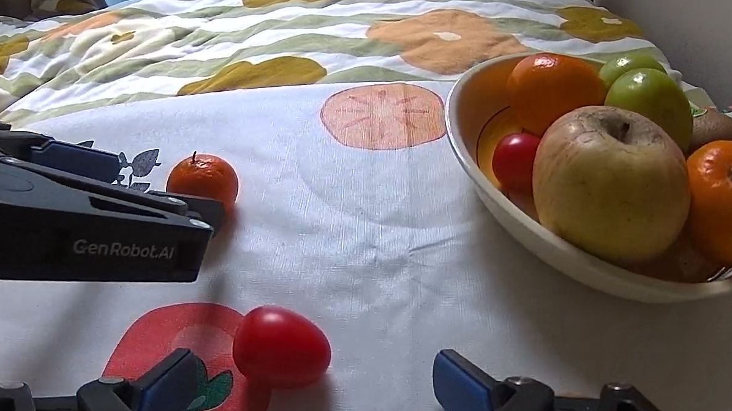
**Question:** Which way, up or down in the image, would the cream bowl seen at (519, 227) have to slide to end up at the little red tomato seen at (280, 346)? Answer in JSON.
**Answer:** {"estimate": "down"}

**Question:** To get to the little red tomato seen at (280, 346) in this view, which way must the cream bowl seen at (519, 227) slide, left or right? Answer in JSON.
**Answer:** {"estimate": "left"}

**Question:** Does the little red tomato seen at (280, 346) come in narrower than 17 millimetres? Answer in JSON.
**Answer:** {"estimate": false}

